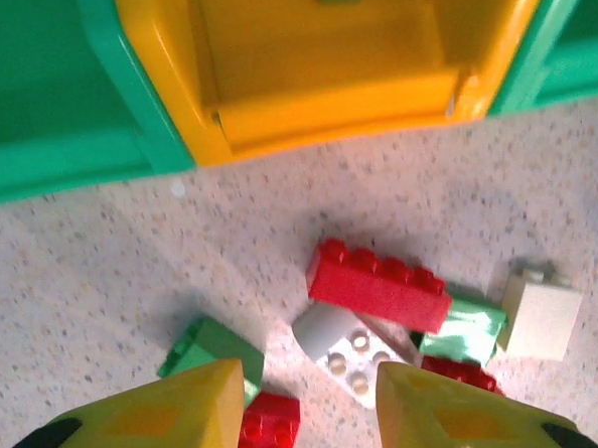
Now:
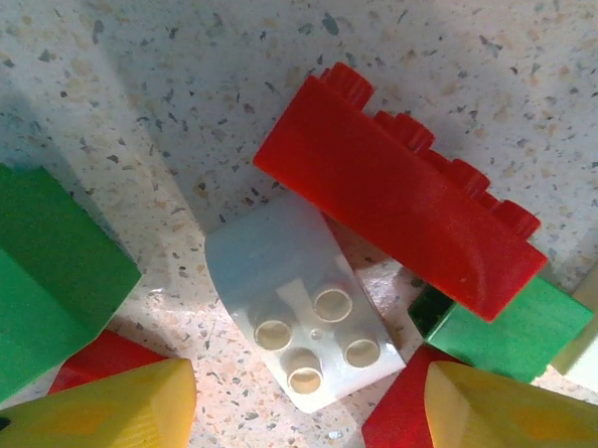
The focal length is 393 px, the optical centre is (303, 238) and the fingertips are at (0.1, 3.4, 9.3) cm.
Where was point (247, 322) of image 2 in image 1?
[323, 366]
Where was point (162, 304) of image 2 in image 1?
[277, 367]
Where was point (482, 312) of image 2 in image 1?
[431, 332]
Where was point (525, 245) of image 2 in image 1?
[437, 295]
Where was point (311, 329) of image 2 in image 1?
[356, 361]
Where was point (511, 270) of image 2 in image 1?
[436, 309]
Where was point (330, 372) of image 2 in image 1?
[373, 380]
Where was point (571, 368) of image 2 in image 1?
[507, 347]
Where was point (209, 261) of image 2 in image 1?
[296, 338]
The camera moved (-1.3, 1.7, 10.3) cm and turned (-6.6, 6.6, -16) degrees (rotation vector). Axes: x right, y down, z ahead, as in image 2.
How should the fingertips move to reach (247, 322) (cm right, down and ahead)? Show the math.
Same point in image 1: (323, 366)
Lens distortion: small
Corrected for the turn = (323, 366) rotated by (6.6, -6.6, 16) degrees = (249, 313)
Disparity in y = 313 - 322 = -9 px, too small to triangulate
Depth: about 9.7 cm
Right of the camera = (x - centre x) * depth / focal length = (247 - 303) * 9.7 / 393 = -1.4 cm
Down from the camera = (y - centre y) * depth / focal length = (322 - 238) * 9.7 / 393 = 2.1 cm
Offset = (right, down, depth) - fingertips = (-1.4, 2.1, 9.7) - (0.1, 3.4, 9.3) = (-1.5, -1.3, 0.4) cm
Would the fingertips close on that exact spot? maybe
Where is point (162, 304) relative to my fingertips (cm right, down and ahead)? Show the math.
Same point in image 1: (277, 367)
Lens distortion: small
Corrected for the turn = (277, 367) rotated by (6.6, -6.6, 16) degrees = (205, 303)
Disparity in x = 205 - 162 = 43 px
Pixels from centre = 205 - 303 = -98 px
Depth = (focal length * move right - pixels from centre * move ahead) / disparity = (393 * (-1.3) - (-98) * 10.3) / 43 = (-510.9 - (-1009.4)) / 43 = 498.5 / 43 = 11.6 cm
Right of the camera = (x - centre x) * depth / focal length = (162 - 303) * 11.6 / 393 = -4.2 cm
Down from the camera = (y - centre y) * depth / focal length = (304 - 238) * 11.6 / 393 = 1.9 cm
Offset = (right, down, depth) - fingertips = (-4.2, 1.9, 11.6) - (0.1, 3.4, 9.3) = (-4.3, -1.5, 2.3) cm
Would the fingertips close on that exact spot? no
